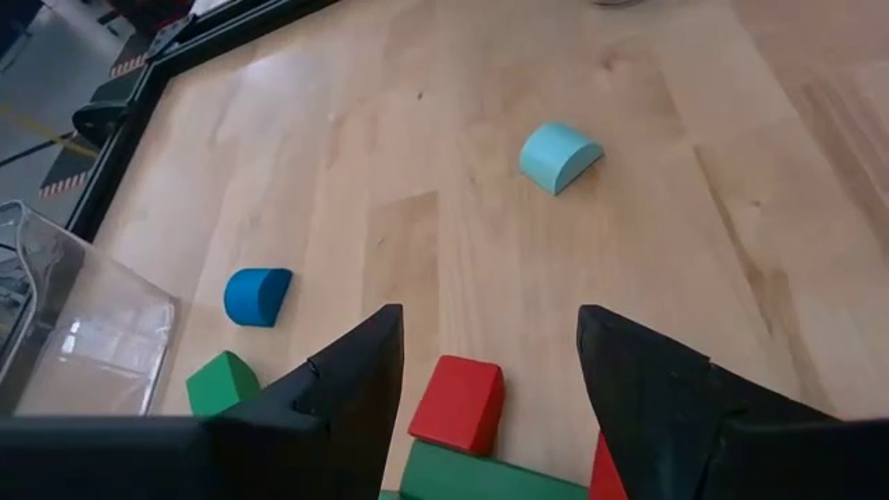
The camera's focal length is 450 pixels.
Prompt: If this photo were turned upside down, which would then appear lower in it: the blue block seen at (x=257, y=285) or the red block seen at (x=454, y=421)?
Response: the blue block

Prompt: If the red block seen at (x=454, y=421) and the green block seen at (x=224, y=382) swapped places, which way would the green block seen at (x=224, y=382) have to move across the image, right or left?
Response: right

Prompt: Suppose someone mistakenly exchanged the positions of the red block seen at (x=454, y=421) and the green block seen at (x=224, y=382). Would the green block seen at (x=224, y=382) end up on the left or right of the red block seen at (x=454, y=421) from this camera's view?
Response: right

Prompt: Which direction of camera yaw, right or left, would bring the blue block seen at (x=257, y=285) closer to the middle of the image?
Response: left

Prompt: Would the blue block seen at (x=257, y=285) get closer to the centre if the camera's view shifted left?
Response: yes

